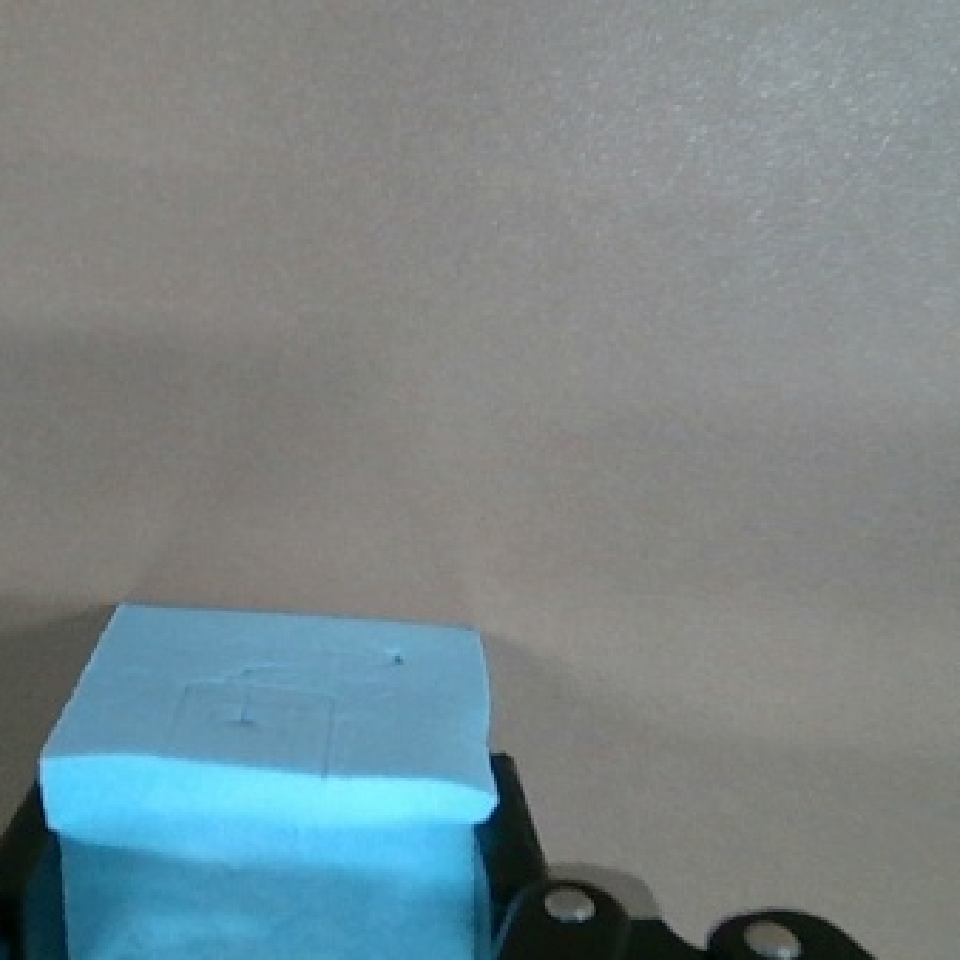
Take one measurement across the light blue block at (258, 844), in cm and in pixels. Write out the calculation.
Actual size ≈ 4.9 cm
Edges: (63, 844), (472, 844)
Apparent size = 472 - 63 = 409 px
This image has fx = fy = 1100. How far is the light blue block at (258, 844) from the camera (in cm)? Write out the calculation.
Depth = focal length * actual size / apparent size = 1100 * 4.9 / 409 = 13.2 cm
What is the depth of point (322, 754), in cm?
13.4
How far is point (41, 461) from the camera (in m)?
0.181
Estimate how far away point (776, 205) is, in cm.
17.7
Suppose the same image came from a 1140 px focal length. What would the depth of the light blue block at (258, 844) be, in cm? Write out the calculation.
Depth = focal length * actual size / apparent size = 1140 * 4.9 / 409 = 13.7 cm
